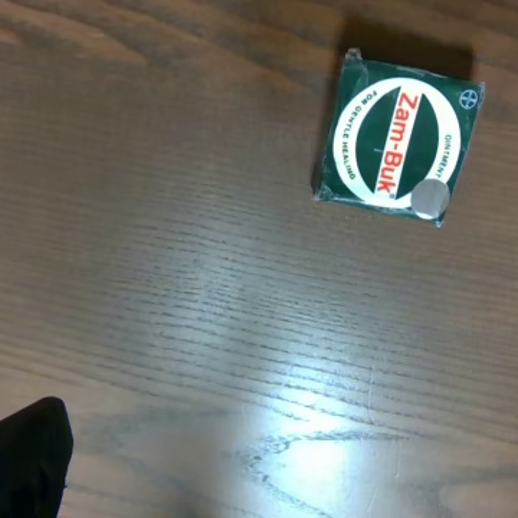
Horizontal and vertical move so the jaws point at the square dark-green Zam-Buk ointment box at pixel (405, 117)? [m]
0.048 to the right, then 0.039 up
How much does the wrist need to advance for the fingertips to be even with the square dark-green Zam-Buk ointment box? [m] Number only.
0.135
